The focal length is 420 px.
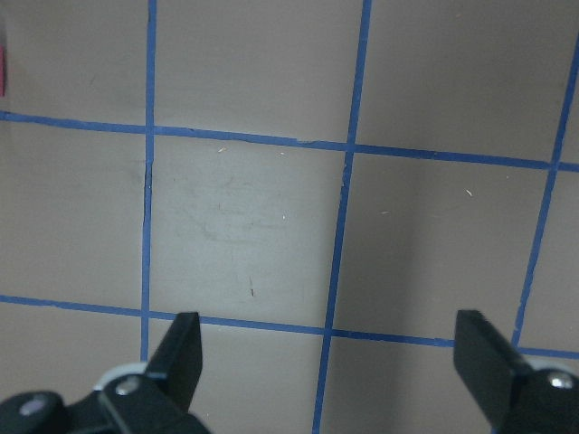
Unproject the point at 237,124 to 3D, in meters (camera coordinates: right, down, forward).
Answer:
(-0.070, -0.108, 0.499)

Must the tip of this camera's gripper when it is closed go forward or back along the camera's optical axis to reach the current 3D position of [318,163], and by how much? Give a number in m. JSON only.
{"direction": "forward", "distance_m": 0.346}

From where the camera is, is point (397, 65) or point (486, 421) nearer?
point (397, 65)

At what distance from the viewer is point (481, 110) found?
1.595ft

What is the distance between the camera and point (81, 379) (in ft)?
1.888

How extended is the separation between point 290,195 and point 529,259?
0.304 metres

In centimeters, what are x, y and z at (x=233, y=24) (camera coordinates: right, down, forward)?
(-7.1, -21.5, 47.6)

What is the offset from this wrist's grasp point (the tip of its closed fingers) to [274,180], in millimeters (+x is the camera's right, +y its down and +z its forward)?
(-38, -81, 352)

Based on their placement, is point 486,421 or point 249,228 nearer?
point 249,228

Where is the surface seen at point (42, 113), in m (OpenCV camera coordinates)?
(-0.304, -0.122, 0.504)

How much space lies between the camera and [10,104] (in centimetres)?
50.3

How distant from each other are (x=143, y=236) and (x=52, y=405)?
46.1 cm

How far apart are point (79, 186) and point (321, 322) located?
34.8cm

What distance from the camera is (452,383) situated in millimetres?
559

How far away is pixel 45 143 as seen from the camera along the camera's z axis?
0.511 meters

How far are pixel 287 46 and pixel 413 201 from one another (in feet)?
0.765

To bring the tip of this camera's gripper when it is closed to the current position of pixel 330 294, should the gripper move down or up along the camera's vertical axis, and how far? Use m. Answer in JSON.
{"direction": "down", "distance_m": 0.062}

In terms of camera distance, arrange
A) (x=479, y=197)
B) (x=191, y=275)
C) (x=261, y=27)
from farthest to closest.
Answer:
(x=191, y=275)
(x=479, y=197)
(x=261, y=27)

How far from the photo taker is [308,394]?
56.9 cm

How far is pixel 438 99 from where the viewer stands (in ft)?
1.592

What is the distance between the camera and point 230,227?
52.5cm

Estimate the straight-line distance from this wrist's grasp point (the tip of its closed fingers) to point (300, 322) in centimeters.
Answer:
40.1

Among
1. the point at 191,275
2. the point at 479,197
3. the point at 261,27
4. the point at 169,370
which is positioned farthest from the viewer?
the point at 191,275

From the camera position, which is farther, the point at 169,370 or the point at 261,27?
the point at 261,27

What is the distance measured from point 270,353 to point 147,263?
0.651 feet

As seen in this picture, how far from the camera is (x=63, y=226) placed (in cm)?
53.2

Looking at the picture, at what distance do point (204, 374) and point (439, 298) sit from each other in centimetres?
32.4
